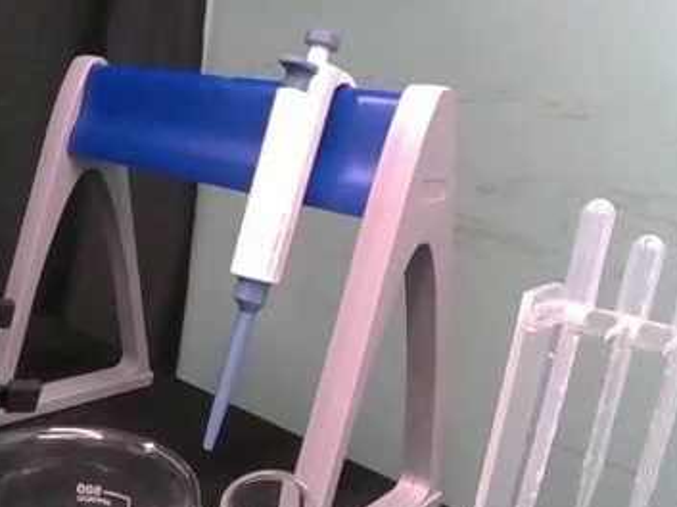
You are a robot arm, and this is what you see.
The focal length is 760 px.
- Please tell me the depth of the point at <491, 177> as seen from the camera. Answer in inches. No need to be exact. Format: JSON
- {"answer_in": 32}
- Find the distance between the point at <123, 12> and the camera. Answer in inches. No need to be exact. Format: JSON
- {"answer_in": 36}
- Is the separation between the point at <666, 116> and the camera under 13 inches? Format: JSON
- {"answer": false}
